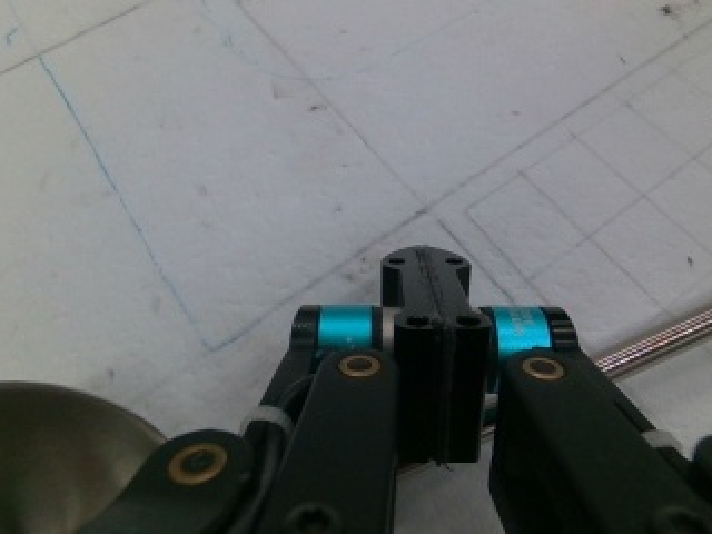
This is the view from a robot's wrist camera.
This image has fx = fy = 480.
[INFO] depth offset the spot at (x=608, y=225) relative to the bowl at (x=7, y=457): 3.3 cm.
[INFO] point-to-point distance the spot at (x=608, y=225)–the bowl at (x=7, y=457): 13.2 cm.
[INFO] depth of the spot at (x=319, y=208): 12.6 cm.
